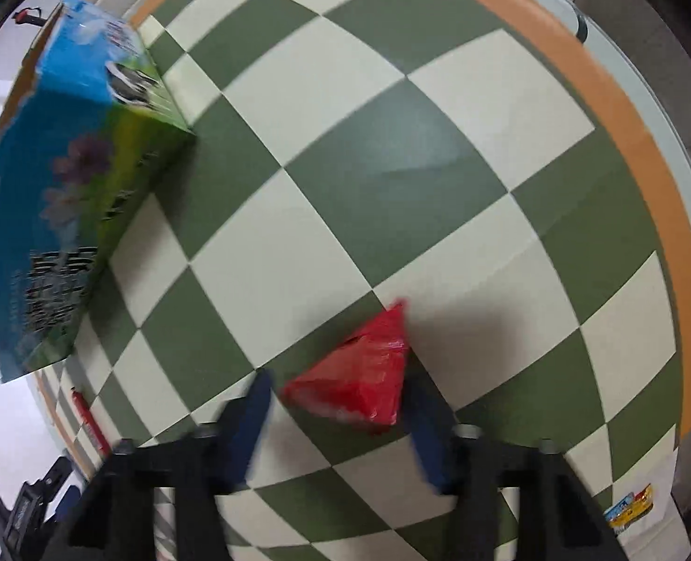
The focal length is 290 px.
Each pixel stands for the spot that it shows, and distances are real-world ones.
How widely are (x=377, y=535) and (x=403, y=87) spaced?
11.15 inches

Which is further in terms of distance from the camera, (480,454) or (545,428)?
(545,428)

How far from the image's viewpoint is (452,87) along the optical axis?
0.372 feet

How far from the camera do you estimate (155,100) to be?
0.404ft

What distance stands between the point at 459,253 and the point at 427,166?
0.139 ft

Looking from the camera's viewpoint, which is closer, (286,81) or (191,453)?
(191,453)

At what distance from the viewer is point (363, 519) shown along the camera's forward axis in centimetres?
14.9

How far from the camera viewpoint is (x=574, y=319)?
0.361 ft

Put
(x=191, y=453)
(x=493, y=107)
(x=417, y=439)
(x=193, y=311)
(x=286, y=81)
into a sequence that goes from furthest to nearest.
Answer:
1. (x=193, y=311)
2. (x=286, y=81)
3. (x=493, y=107)
4. (x=417, y=439)
5. (x=191, y=453)

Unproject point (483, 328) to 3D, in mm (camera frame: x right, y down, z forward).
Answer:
(65, 22, 123)

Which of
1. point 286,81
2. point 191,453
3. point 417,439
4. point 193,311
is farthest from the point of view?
point 193,311

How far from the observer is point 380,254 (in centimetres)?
13.1

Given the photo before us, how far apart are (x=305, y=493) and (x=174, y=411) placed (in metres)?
0.118

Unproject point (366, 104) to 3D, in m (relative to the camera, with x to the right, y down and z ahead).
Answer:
(0.011, -0.088, 0.125)

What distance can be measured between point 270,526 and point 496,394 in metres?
0.211

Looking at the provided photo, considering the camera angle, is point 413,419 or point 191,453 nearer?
point 191,453

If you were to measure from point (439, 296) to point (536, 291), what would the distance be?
1.91 inches

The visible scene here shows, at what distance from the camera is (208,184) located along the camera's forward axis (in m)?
0.149

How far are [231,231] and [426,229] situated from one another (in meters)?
0.101

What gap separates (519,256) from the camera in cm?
11.5

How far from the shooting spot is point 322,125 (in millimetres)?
131

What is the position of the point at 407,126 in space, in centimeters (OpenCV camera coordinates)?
(3.0, -7.4, 12.1)

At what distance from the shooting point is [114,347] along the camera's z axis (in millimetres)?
191
